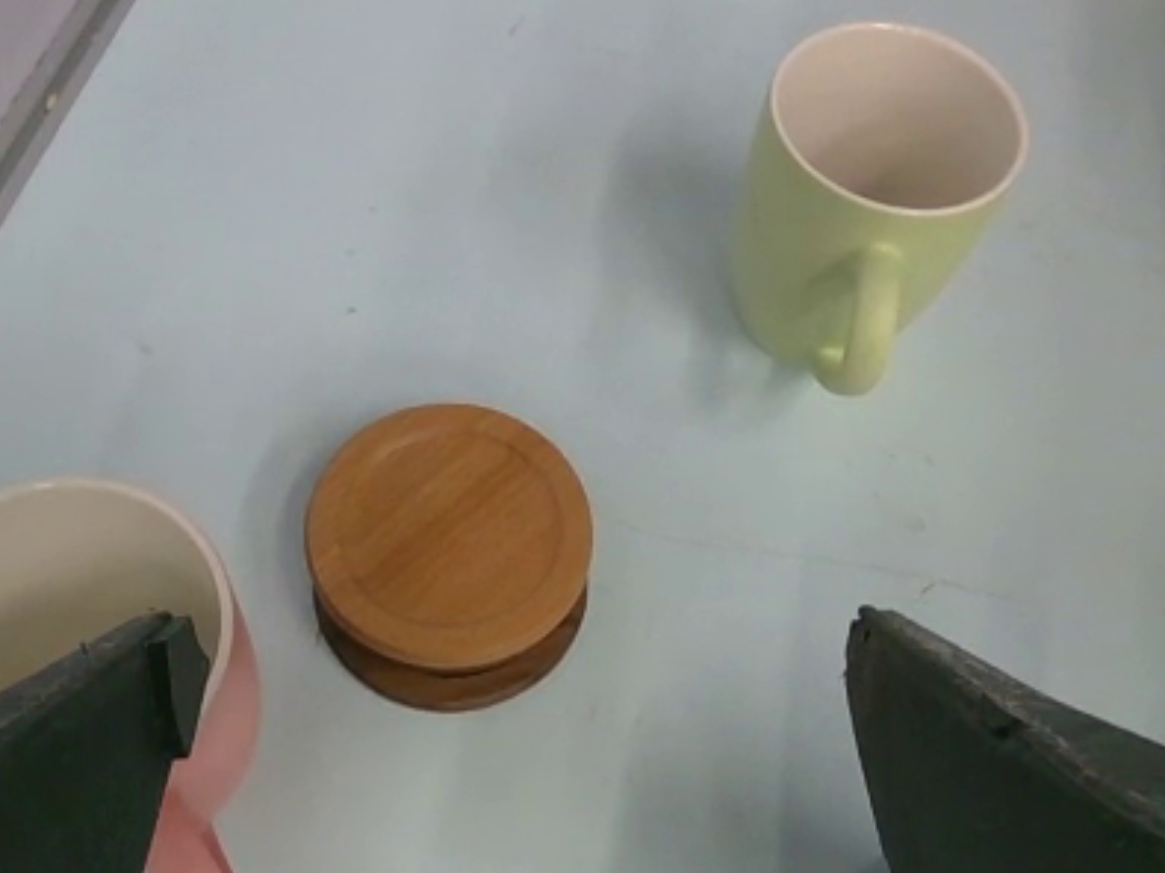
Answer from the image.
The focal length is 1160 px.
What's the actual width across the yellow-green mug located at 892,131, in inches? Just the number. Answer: 2.9
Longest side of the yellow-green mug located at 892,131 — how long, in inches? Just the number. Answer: 4.6
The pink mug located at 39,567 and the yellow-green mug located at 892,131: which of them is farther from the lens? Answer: yellow-green mug
